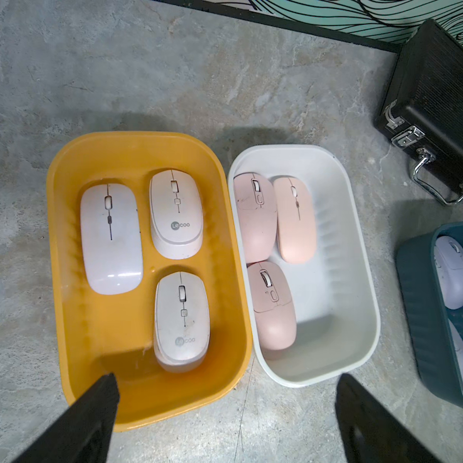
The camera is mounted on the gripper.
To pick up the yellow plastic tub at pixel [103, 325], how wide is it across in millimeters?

167

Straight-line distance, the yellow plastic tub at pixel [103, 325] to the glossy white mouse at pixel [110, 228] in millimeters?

95

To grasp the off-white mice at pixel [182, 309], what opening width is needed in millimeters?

58

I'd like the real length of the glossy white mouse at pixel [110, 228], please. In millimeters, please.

112

